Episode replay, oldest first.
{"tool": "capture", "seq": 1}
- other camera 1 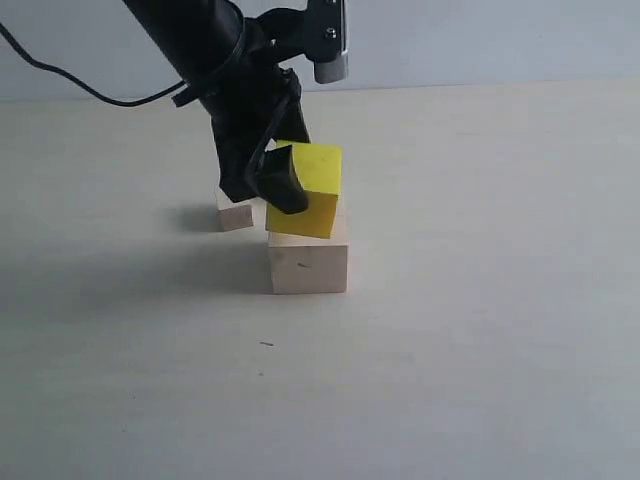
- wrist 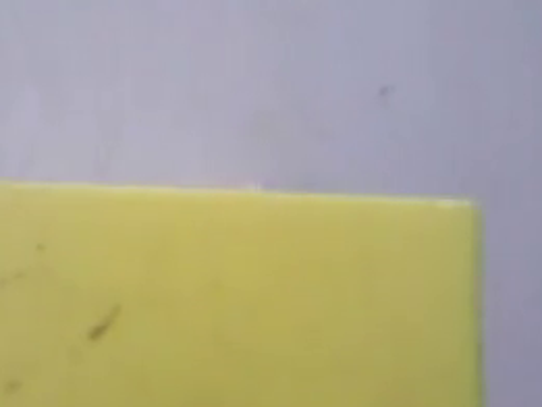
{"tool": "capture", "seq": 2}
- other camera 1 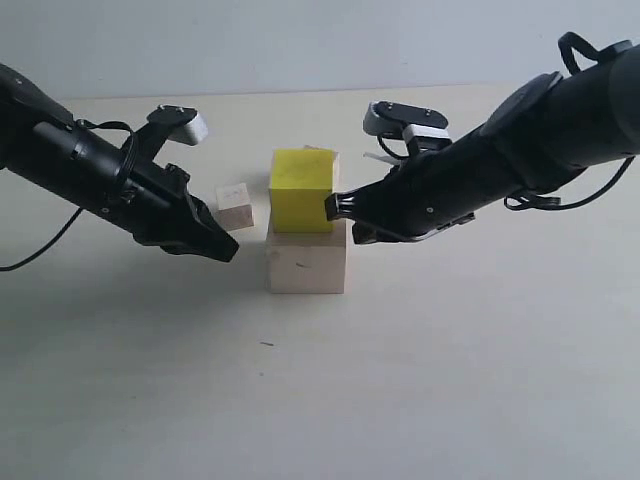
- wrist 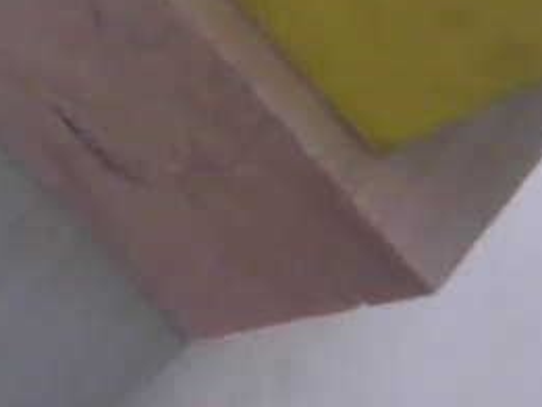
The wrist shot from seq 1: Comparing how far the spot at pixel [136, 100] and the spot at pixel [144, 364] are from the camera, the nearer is the spot at pixel [144, 364].
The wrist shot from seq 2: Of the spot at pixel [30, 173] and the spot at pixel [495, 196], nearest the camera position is the spot at pixel [495, 196].
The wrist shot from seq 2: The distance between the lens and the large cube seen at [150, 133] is 14.6 centimetres.
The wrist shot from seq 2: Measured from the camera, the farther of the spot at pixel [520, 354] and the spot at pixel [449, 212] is the spot at pixel [520, 354].
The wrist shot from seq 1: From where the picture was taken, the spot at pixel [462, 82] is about 28.3 centimetres away.
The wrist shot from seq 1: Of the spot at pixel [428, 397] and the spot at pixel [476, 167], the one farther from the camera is the spot at pixel [476, 167].
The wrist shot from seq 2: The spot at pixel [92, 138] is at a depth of 15.9 centimetres.
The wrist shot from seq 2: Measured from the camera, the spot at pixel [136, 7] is 12.4 centimetres away.
